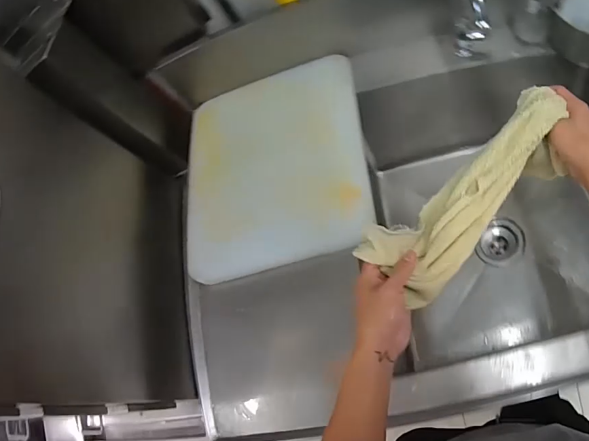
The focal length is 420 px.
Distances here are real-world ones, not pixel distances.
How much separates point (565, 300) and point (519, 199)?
25.3 cm

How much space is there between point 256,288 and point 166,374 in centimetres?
25.0

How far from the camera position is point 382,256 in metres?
0.484

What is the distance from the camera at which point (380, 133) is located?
3.518 ft

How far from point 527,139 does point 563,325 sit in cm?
52.5

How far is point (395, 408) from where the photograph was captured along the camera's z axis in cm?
55.0

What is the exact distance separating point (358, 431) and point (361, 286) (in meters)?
0.163

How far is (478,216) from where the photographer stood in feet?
1.512

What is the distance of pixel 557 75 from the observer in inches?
31.74

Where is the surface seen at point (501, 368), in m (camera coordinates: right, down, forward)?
(0.276, 0.204, 0.494)

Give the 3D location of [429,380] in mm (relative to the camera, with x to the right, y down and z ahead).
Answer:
(180, 223, 526)

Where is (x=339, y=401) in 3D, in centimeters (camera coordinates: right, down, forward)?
(4.2, 19.8, 42.9)

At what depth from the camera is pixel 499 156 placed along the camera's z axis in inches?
17.37

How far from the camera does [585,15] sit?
0.542 metres

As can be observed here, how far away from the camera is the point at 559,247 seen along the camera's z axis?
78.1cm

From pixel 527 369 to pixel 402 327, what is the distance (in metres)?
0.212

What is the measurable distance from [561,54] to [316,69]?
47.1 centimetres

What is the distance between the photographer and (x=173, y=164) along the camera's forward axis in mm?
916
